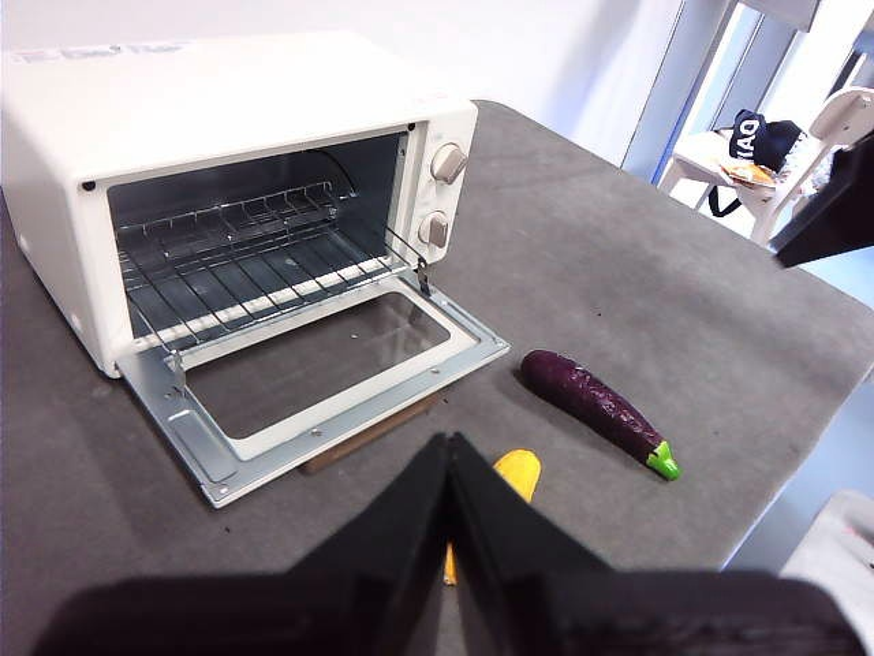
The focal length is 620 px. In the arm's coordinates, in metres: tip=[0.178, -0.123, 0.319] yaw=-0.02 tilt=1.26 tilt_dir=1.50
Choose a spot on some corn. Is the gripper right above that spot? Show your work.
Corn: at (516, 465)
Where the gripper would land: below the image
Offset right in the image ≈ 0.098 m
Offset up in the image ≈ 0.231 m
Image right, in the arm's axes = (cos(yaw), sin(yaw)) = (cos(-0.02), sin(-0.02)) = (1.000, -0.020)
Image up, in the arm's axes = (-sin(yaw), cos(yaw)) = (0.020, 1.000)
Move = offset right × image right + offset up × image up = 0.098 × (1.000, -0.020) + 0.231 × (0.020, 1.000) = (0.103, 0.229) m
Goal = tip + move = (0.178, -0.123) + (0.103, 0.229) = (0.281, 0.106) m
Distance to move = √(0.103² + 0.229²) = 0.251 m
Lined up (within 0.02 m)? 0.251 ≥ 0.02, so no
